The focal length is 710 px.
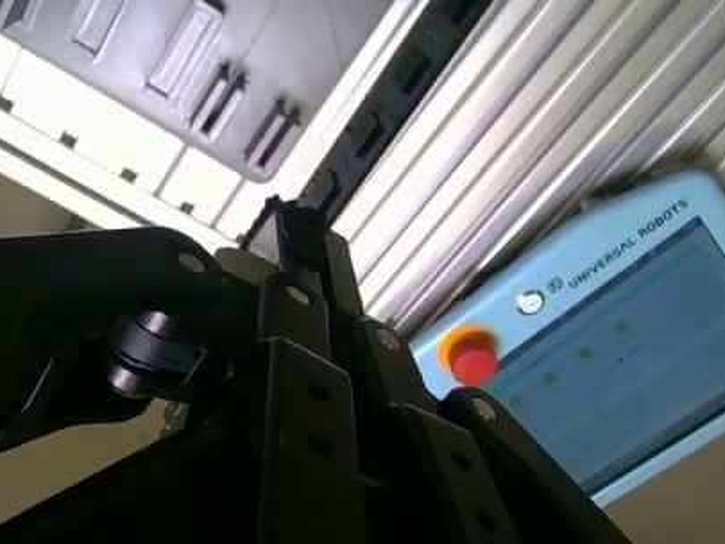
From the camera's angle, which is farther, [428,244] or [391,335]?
[428,244]

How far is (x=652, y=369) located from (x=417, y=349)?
16.7cm

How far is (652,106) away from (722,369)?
193 mm

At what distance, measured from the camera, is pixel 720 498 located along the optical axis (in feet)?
6.165

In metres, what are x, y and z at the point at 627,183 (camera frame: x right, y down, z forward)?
(0.162, -0.054, 0.459)

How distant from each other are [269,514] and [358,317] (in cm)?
6.6

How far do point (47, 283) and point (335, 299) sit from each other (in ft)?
0.190

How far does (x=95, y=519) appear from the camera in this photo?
0.220 feet

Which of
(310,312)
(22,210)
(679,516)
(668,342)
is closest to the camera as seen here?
(310,312)

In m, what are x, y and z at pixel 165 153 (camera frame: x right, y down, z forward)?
(-0.116, -0.070, 0.406)

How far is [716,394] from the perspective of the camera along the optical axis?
1.699 feet

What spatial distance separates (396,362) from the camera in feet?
0.392

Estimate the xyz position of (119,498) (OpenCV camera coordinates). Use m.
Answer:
(-0.025, 0.024, 0.071)

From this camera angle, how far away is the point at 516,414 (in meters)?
0.497

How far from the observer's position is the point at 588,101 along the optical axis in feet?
1.406

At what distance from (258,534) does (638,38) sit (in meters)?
0.415

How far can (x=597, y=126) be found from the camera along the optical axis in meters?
0.438

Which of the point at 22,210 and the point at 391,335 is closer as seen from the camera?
the point at 391,335

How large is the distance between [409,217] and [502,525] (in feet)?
1.228

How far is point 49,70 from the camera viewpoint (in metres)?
0.373

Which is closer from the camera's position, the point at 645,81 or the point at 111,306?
the point at 111,306

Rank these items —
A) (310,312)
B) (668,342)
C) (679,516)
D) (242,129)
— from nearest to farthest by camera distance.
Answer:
1. (310,312)
2. (242,129)
3. (668,342)
4. (679,516)

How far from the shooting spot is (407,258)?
46.5 centimetres
